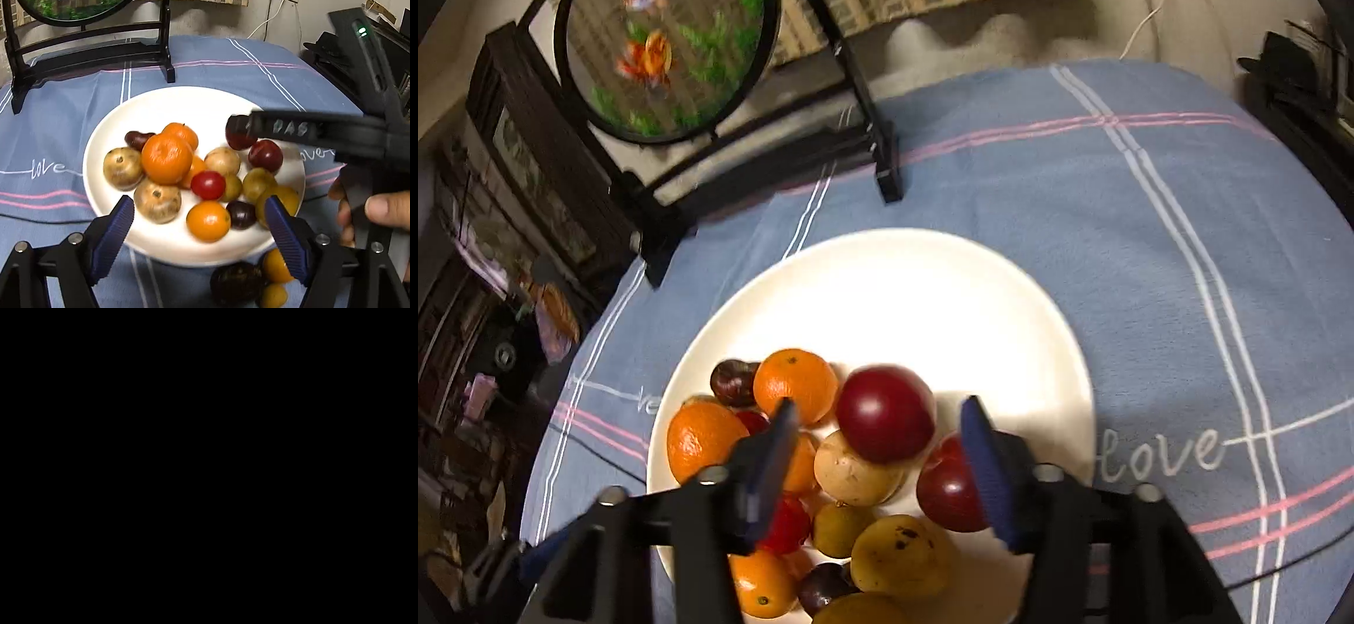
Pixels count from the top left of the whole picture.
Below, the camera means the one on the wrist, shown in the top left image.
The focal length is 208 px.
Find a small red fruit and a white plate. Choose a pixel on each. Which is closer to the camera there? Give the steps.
Small red fruit: at (208, 185), depth ≈ 18.3 cm
White plate: at (161, 107), depth ≈ 29.8 cm
Comparison: 18.3 < 29.8
Closer: small red fruit
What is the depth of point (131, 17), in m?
0.86
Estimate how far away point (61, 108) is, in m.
0.30
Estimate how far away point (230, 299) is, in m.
0.13
